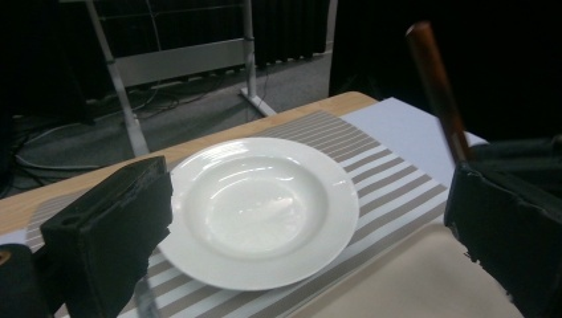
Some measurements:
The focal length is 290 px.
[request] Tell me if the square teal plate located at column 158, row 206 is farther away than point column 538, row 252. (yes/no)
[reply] I don't see any square teal plate in this image.
